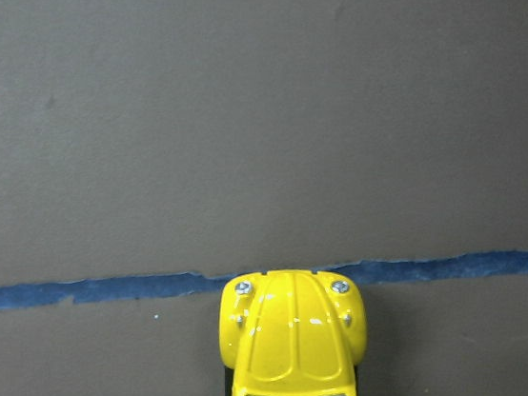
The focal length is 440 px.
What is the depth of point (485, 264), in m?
0.174
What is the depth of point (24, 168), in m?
0.185
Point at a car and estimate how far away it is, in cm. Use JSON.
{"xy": [294, 324], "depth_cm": 12.8}
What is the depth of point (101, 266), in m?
0.181
